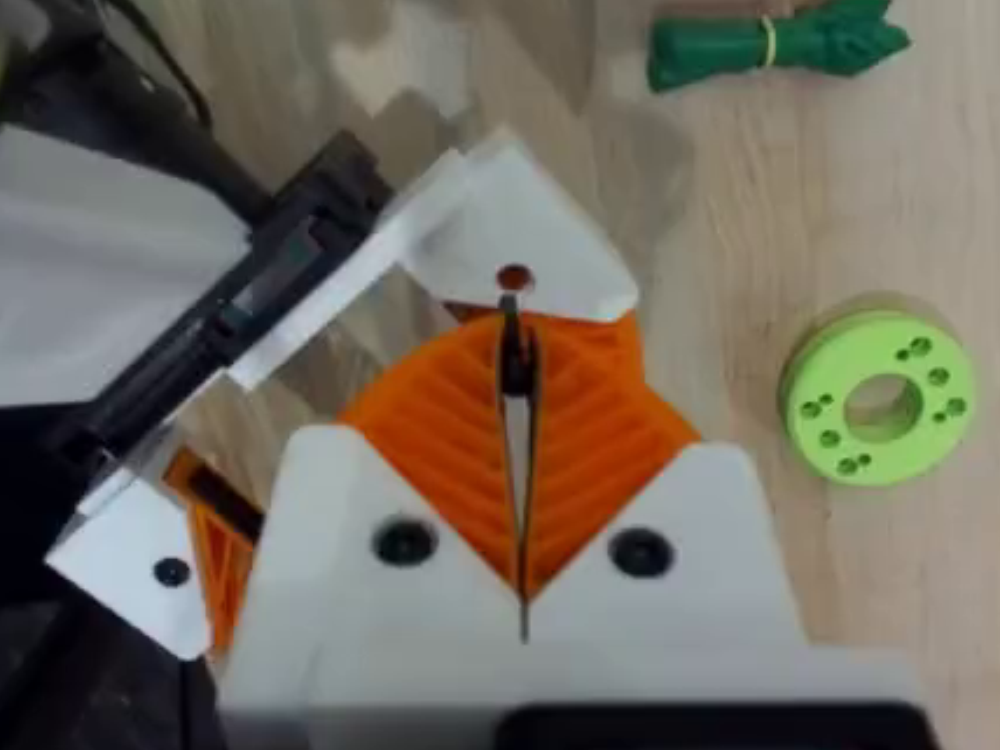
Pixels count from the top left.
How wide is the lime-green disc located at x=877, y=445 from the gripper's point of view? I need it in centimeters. 9.0
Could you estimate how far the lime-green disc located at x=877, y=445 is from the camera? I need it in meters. 0.412
